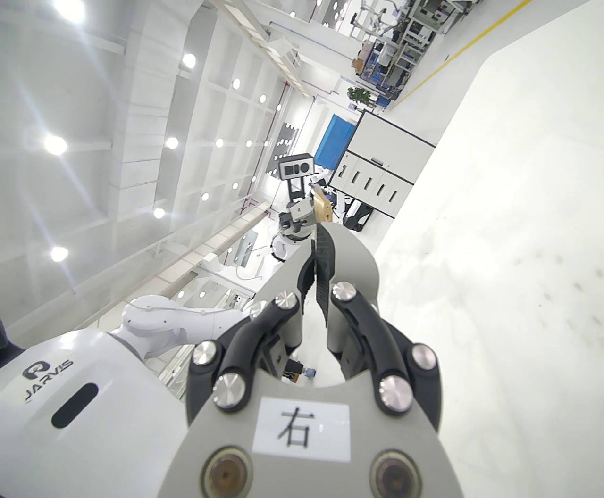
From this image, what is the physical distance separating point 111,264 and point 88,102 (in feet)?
9.477

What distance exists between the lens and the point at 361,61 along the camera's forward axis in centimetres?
511.3

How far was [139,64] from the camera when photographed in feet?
10.104

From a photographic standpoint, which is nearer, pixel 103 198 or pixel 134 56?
pixel 134 56

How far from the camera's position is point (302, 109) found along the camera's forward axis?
21.294 ft

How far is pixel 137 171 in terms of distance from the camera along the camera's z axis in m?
3.848

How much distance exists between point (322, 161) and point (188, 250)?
5.319 meters

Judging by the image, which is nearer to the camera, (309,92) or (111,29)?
(111,29)

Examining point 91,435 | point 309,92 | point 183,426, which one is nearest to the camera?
point 91,435

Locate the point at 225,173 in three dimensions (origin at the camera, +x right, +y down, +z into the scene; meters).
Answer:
(-2.251, -1.730, 6.140)

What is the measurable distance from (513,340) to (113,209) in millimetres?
5146

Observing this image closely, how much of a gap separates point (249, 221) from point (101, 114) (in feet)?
14.213

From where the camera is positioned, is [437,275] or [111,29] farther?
[111,29]

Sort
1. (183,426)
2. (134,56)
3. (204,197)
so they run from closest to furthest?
(183,426) < (134,56) < (204,197)

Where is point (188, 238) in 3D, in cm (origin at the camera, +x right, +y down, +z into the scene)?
(-314.2, 5.6, 580.8)

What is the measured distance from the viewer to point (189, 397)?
0.061 metres

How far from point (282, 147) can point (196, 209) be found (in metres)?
3.101

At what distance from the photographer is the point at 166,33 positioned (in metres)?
3.184

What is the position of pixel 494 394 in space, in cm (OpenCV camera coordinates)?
(16.7, 14.2, 19.1)

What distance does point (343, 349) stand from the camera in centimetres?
8.9

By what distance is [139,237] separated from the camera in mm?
4546

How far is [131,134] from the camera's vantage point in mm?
3465

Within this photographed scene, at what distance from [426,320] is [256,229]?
691.8 cm
